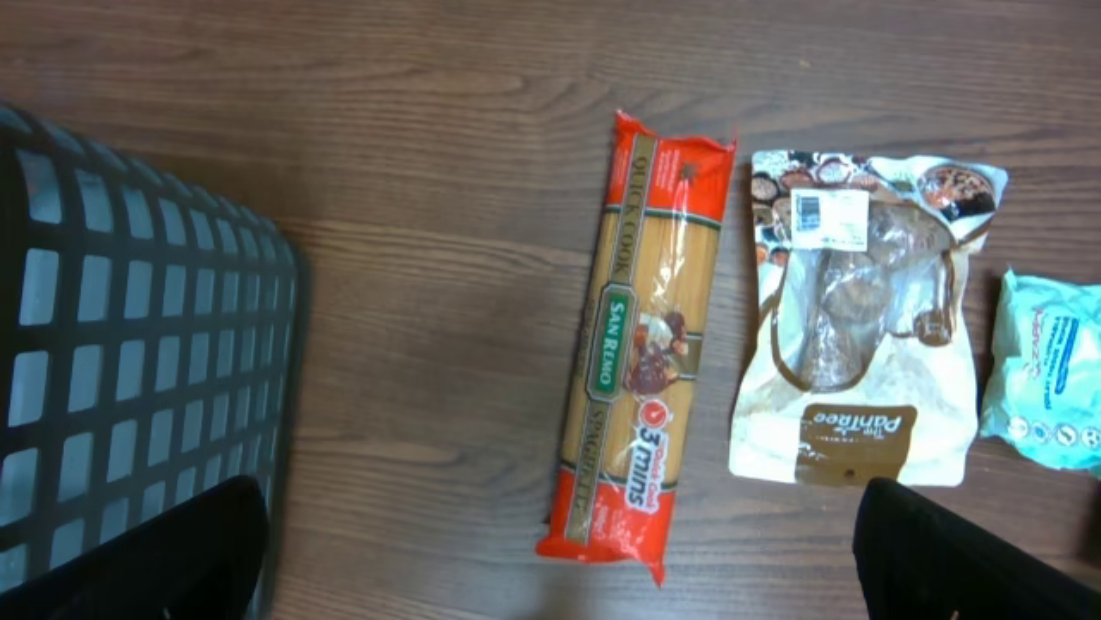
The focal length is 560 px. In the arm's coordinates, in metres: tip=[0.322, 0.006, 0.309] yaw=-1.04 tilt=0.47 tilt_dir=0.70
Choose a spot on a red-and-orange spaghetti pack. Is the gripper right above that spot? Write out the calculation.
Red-and-orange spaghetti pack: pixel (637, 367)
Spot straight below the gripper: (588, 363)
Gap right in the image ≈ 0.033 m
Gap up in the image ≈ -0.002 m
Image right, in the arm's axes = (cos(yaw), sin(yaw)) = (cos(-1.04), sin(-1.04)) = (0.506, -0.862)
Image up, in the arm's axes = (-sin(yaw), cos(yaw)) = (0.862, 0.506)
Move = gap right × image right + gap up × image up = 0.033 × (0.506, -0.862) + (-0.002) × (0.862, 0.506) = (0.015, -0.029) m
Target = tip + move = (0.322, 0.006) + (0.015, -0.029) = (0.337, -0.023) m
Distance to move = √(0.015² + (-0.029)²) = 0.033 m
Lined up (within 0.02 m)? 0.033 ≥ 0.02, so no
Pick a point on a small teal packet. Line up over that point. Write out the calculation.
Small teal packet: pixel (1041, 402)
Spot straight below the gripper: (588, 363)
Gap right in the image ≈ 0.293 m
Gap up in the image ≈ -0.021 m
Image right, in the arm's axes = (cos(yaw), sin(yaw)) = (cos(-1.04), sin(-1.04)) = (0.506, -0.862)
Image up, in the arm's axes = (-sin(yaw), cos(yaw)) = (0.862, 0.506)
Move = gap right × image right + gap up × image up = 0.293 × (0.506, -0.862) + (-0.021) × (0.862, 0.506) = (0.130, -0.263) m
Target = tip + move = (0.322, 0.006) + (0.130, -0.263) = (0.452, -0.257) m
Distance to move = √(0.130² + (-0.263)²) = 0.293 m
Lined up before the move (within 0.02 m)? 0.293 ≥ 0.02, so no
